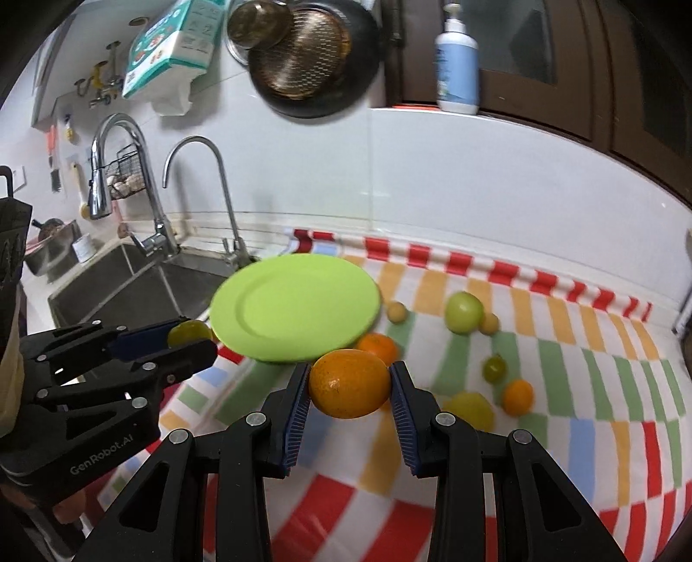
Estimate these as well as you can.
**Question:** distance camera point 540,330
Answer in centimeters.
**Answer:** approximately 28.8 centimeters

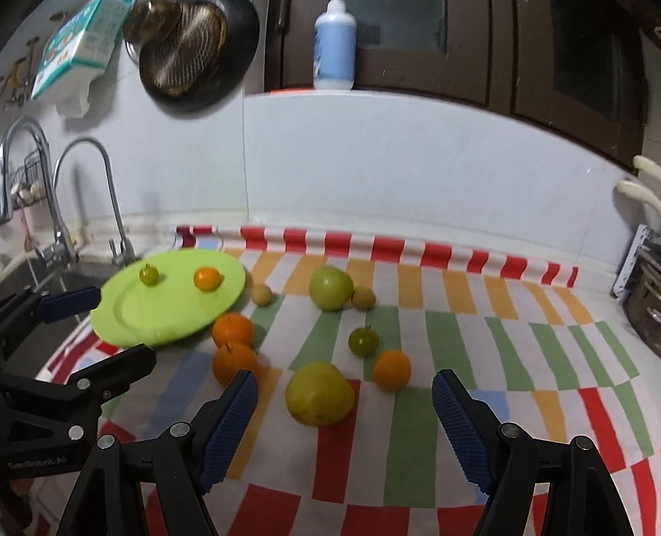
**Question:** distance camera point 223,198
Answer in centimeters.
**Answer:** approximately 43.7 centimeters

